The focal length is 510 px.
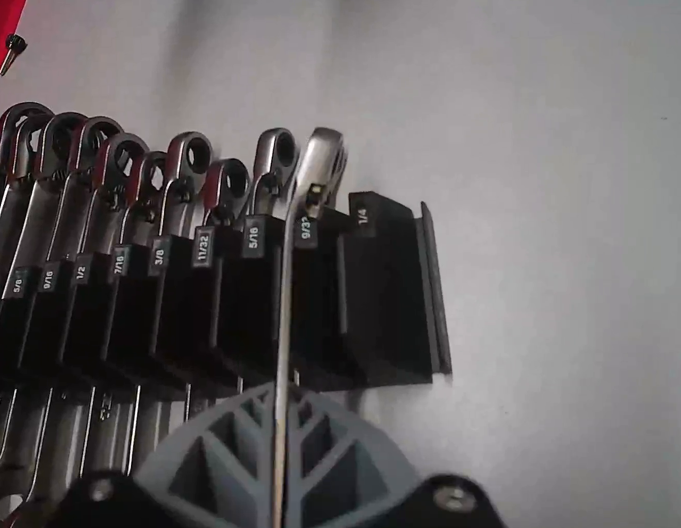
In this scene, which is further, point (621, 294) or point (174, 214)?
point (174, 214)

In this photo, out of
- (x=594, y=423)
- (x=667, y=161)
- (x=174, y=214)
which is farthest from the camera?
(x=174, y=214)

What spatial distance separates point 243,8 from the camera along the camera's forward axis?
0.26 meters

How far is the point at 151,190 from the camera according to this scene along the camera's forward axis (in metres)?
0.20

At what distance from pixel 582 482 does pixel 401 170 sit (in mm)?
113

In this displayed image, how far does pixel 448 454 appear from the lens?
140 mm

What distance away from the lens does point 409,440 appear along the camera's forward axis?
0.474ft

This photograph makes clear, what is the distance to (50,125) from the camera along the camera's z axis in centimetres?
21.8

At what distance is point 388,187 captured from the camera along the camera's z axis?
182 mm

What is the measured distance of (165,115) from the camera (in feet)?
0.79

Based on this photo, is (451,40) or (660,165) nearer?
(660,165)

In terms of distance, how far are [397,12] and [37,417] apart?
0.740 ft

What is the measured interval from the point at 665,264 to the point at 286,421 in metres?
0.12

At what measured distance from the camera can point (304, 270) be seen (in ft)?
0.48

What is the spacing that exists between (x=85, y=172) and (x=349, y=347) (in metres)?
0.16

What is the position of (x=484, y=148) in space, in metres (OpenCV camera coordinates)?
(0.051, -0.040, 0.176)

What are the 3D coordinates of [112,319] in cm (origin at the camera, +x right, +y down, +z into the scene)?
(-7.1, 1.8, 15.0)
